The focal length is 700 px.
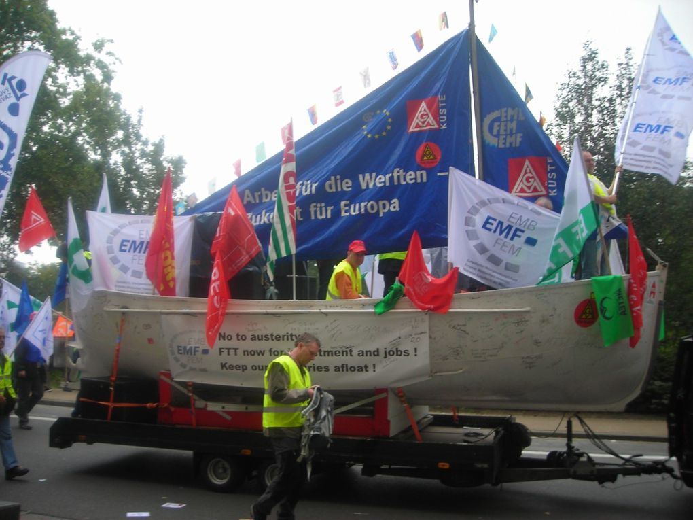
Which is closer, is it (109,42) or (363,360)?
(363,360)

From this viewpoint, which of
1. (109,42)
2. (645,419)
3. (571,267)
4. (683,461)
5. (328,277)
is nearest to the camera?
(683,461)

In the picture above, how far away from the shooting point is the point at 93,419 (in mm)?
8164

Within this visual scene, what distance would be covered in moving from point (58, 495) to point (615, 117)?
10.9m

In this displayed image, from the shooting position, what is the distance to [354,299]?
709 centimetres

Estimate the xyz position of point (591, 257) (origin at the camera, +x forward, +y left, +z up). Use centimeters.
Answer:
(686, -239, 3)

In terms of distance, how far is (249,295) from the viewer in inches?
321

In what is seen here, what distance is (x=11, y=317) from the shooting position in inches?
452

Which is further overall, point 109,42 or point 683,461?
point 109,42

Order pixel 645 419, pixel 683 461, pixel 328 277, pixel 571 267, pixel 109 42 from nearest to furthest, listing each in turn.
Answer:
pixel 683 461
pixel 571 267
pixel 328 277
pixel 645 419
pixel 109 42

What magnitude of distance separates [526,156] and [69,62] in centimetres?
2139

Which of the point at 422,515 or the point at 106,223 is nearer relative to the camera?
the point at 422,515

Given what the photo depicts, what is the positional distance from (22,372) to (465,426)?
8012 mm

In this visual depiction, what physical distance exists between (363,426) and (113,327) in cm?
315

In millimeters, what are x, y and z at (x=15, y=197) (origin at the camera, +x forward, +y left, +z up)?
(23000, 10824, 2043)

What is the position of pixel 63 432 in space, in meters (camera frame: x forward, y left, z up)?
(8.12, 3.26, -1.99)

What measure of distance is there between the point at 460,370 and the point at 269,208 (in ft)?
10.2

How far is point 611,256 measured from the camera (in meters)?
7.48

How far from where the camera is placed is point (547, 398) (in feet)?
21.7

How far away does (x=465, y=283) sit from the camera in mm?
7859

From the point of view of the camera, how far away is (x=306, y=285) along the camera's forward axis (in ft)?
30.2

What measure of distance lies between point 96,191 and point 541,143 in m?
19.1

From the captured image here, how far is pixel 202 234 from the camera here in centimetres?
840
